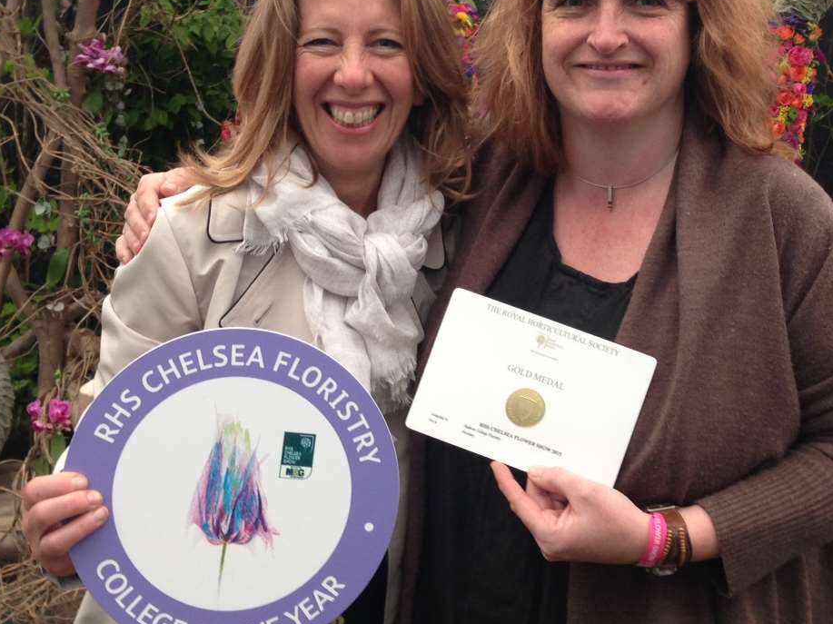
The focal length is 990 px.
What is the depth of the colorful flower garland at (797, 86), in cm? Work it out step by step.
Edges: (797, 15), (797, 156)
Physical size ≈ 36.1 cm
Apparent size = 156 − 15 = 141 px
Depth = focal length × physical size ÷ apparent size = 990 × 36.1 ÷ 141 = 253.5 cm
